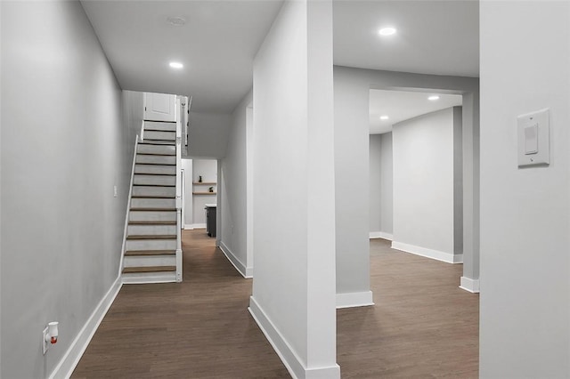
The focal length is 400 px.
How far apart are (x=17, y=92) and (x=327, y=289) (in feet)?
6.00

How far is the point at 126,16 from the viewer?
9.92 feet

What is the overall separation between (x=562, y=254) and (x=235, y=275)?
5040 millimetres

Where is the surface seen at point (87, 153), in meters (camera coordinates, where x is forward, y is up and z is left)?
(3.07, 0.28, 1.53)

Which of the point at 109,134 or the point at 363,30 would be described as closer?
the point at 363,30

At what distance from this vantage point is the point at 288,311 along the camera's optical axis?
2.69 metres

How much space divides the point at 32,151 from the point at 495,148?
197 cm

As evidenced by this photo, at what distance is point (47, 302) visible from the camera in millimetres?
2121

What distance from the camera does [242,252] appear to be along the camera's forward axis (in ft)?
18.8

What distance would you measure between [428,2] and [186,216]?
35.6 feet

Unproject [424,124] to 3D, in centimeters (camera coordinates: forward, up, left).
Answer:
(731, 119, -257)

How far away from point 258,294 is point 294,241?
4.25 ft

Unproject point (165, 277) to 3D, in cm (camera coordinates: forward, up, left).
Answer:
(525, -116, 159)

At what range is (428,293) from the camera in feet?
15.0

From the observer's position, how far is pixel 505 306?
3.16ft

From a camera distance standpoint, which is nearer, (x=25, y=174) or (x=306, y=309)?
(x=25, y=174)

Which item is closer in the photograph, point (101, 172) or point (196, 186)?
point (101, 172)

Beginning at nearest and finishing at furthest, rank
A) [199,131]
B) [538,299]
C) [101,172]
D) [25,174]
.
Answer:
[538,299], [25,174], [101,172], [199,131]

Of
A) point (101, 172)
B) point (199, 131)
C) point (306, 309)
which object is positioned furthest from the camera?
point (199, 131)

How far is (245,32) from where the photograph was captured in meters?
3.27

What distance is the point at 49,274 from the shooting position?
2.16m

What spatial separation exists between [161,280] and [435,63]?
4208 millimetres

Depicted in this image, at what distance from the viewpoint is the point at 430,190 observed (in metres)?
7.15
